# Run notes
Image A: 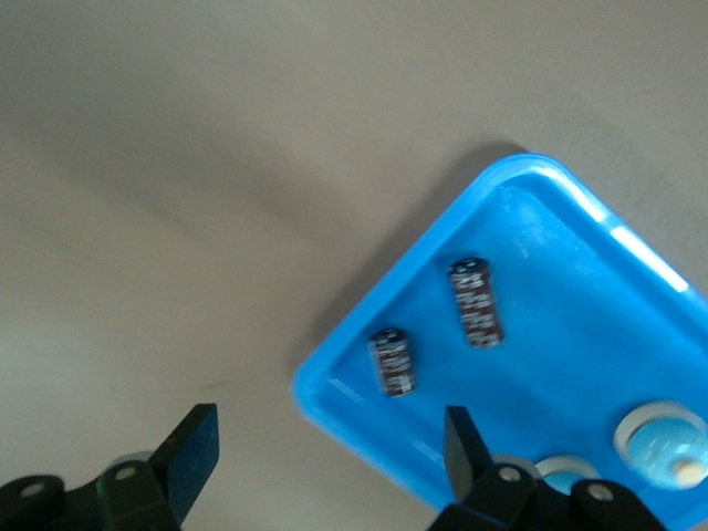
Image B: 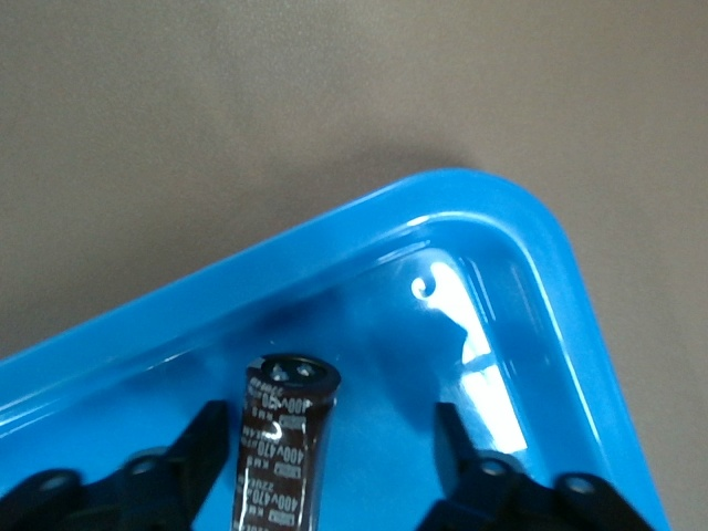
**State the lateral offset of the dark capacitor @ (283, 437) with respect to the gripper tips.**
Left by 0.011 metres

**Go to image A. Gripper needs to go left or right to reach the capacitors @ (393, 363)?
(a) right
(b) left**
(a)

